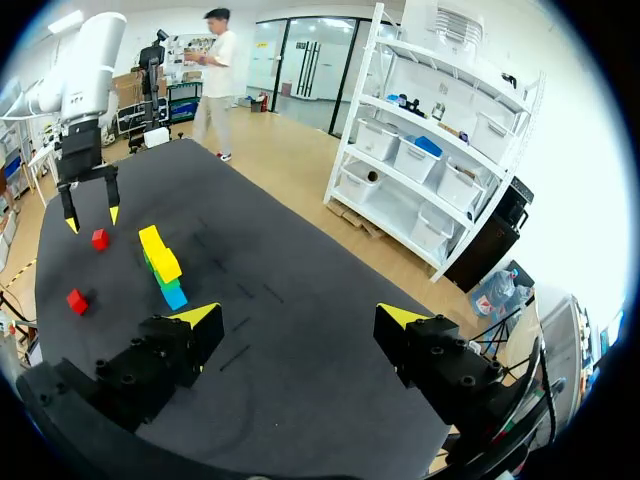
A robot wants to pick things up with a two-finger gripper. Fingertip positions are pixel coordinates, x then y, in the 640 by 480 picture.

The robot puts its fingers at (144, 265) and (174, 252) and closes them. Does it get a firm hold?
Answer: Yes

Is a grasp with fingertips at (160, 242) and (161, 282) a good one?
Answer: No

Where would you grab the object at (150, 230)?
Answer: [[146, 269], [177, 254]]

